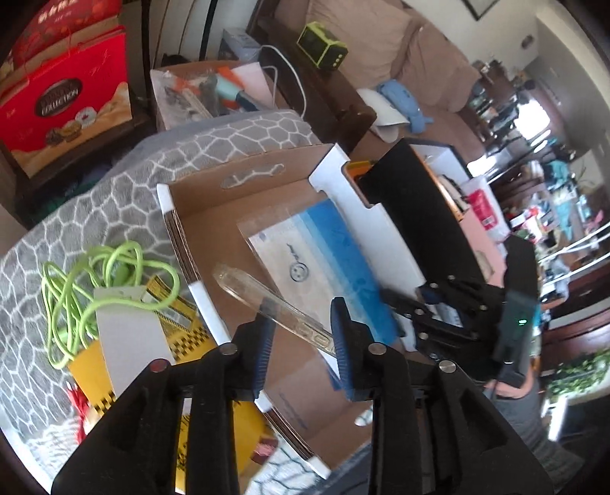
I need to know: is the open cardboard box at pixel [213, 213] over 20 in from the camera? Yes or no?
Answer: no
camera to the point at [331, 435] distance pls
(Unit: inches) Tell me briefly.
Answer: The point at [331, 435] sits about 6.7 in away.
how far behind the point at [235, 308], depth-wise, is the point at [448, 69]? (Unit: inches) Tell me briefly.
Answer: Just about 31.0 in.
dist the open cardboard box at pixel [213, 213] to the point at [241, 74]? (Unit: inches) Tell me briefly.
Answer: Best guess: 22.6 in.
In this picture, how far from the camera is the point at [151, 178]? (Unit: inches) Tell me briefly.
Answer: Looks like 7.9 in.
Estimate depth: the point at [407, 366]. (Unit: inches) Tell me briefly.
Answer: It's roughly 2.6 in from the lens.
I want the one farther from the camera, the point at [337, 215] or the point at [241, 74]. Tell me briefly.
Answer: The farther one is the point at [241, 74].
